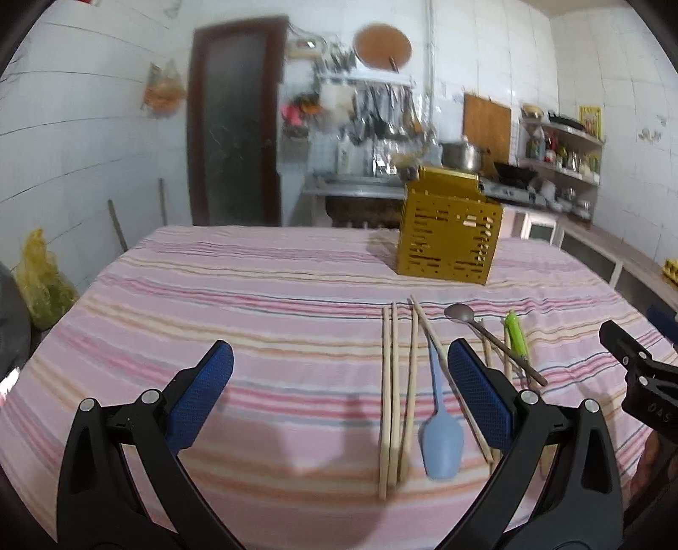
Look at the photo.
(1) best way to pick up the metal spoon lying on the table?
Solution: Grip it by the handle.
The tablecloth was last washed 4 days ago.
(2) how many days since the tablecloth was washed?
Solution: The tablecloth was last washed 4 days ago.
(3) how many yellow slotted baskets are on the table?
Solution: There is one yellow slotted basket on the table.
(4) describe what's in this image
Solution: A gripper is over a table in a tiled kitchen, with chopsticks, other utensils and a slotted container on a striped cloth, and a counter and shelves behind.
(5) What depth does the camera see the light blue spatula located at (440, 427) at? Use a full sentence.
Solution: The light blue spatula located at (440, 427) lies at roughly 167 mm from the camera.
(6) From the camera, how far is the surface at (425, 231)? Use a full sentence.
Solution: The z-distance from the camera to the surface at (425, 231) is 368 mm.
(7) what depth is the striped tablecloth located at (254, 313) at
Use a full sentence.
Solution: The z-distance from the camera to the striped tablecloth located at (254, 313) is 292 mm.
(8) What's the distance to the metal spoon located at (487, 334) from the camera position? Use a full sentence.
Solution: The metal spoon located at (487, 334) lies at roughly 255 mm from the camera.
